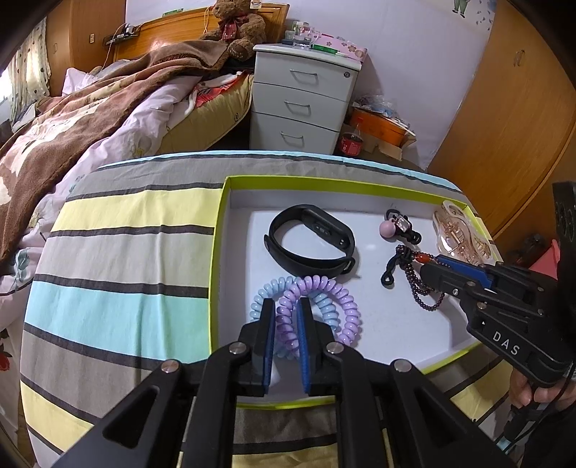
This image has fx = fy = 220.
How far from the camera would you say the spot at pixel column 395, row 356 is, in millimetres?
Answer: 128 mm
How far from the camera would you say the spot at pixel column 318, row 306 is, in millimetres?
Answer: 137 mm
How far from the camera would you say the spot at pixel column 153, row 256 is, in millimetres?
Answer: 146 mm
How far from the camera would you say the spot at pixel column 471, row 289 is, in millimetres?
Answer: 107 mm
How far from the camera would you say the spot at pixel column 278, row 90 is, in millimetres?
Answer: 706 mm
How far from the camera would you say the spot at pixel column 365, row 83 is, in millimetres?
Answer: 898 mm
